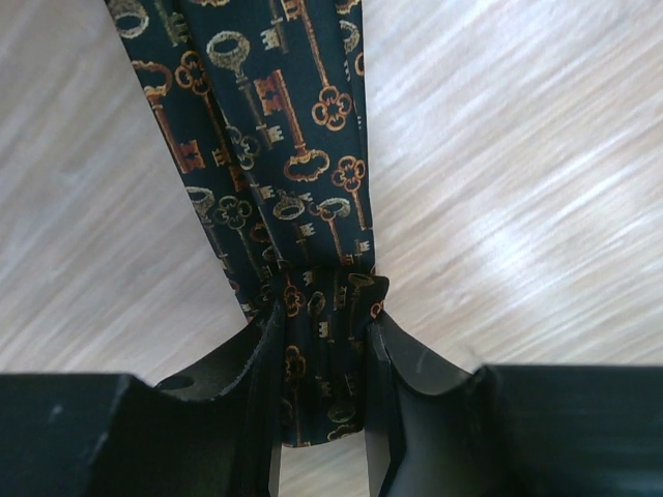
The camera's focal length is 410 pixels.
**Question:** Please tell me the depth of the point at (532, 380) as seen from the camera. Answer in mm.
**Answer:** 33 millimeters.

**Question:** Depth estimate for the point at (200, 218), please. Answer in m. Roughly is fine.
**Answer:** 0.12 meters.

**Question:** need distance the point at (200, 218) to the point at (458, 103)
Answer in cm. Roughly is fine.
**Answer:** 8 centimeters.

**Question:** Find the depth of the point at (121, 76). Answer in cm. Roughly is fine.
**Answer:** 10 centimeters.

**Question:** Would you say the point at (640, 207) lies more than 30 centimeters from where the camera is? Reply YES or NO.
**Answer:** NO.

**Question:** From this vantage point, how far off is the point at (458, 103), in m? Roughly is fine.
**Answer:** 0.12 meters.

